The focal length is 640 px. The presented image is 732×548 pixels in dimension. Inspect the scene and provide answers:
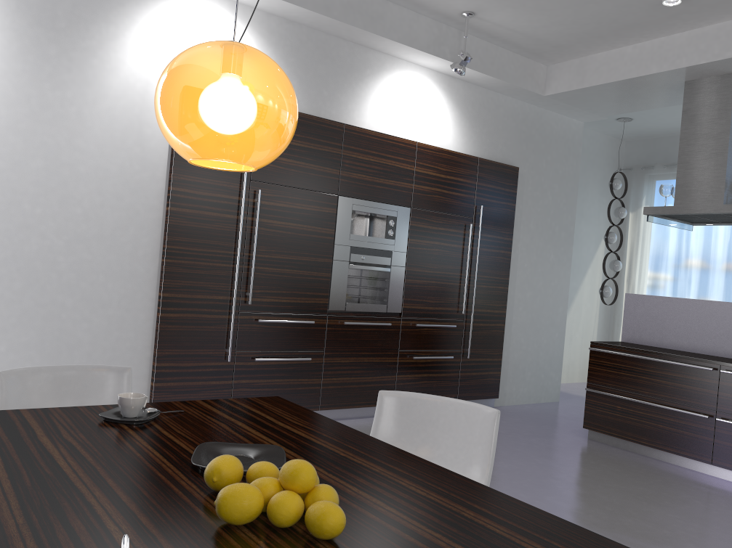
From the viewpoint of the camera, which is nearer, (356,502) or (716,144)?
(356,502)

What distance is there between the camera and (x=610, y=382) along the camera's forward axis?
5.45m

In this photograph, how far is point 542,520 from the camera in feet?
4.61

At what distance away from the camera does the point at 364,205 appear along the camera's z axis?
5.51 m

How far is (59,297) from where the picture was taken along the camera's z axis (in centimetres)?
418

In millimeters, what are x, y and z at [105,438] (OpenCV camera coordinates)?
(-697, 441, 1723)

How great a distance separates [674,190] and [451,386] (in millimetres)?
2766

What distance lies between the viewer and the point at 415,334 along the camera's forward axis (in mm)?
5936

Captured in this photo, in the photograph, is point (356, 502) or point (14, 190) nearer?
point (356, 502)

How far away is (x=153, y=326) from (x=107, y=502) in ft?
11.2

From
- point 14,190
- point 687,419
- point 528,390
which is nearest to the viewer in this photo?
point 14,190

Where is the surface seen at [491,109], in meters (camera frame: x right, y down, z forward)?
(1.25, -1.65, 6.45)

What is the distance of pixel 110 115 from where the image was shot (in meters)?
4.31

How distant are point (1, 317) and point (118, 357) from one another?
77cm

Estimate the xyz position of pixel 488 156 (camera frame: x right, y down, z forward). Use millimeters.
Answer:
(1232, -1181, 6463)

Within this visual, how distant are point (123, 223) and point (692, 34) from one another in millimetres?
4707

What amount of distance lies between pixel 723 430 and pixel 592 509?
155 centimetres

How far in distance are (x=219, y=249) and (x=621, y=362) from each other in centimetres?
340

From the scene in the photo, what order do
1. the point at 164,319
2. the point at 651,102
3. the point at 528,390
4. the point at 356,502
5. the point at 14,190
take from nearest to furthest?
the point at 356,502 < the point at 14,190 < the point at 164,319 < the point at 651,102 < the point at 528,390

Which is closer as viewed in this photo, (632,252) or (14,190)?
(14,190)

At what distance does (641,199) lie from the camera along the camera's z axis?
902 centimetres

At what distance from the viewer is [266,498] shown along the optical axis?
1.28 metres

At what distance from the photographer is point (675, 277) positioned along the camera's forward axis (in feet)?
28.0
